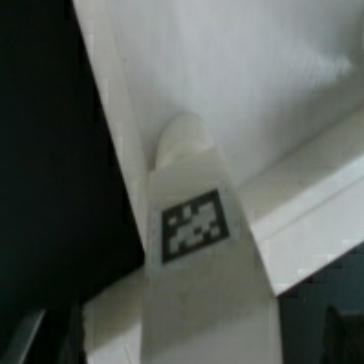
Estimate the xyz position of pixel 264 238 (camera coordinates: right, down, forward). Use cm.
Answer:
(4.0, 1.5, 14.0)

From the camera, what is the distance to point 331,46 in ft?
0.482

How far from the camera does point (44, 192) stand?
0.524 feet

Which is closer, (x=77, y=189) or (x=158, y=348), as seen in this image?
(x=158, y=348)

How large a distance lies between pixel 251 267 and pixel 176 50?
87mm

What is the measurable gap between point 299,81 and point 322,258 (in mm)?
52

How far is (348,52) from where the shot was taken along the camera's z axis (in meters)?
0.148

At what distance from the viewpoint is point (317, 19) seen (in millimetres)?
143

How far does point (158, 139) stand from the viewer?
15.2 centimetres

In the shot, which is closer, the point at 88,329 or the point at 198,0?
the point at 198,0

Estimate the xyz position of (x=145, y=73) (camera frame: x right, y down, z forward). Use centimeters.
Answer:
(-1.8, -3.0, 14.4)

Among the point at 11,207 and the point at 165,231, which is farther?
the point at 11,207

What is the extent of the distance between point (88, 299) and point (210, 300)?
0.418ft

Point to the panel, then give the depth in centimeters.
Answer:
[251, 59], 14.6 centimeters

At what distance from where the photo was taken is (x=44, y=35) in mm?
141

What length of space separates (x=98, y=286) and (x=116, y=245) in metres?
0.020

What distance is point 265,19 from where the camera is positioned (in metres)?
0.142

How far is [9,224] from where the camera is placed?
16.3 centimetres
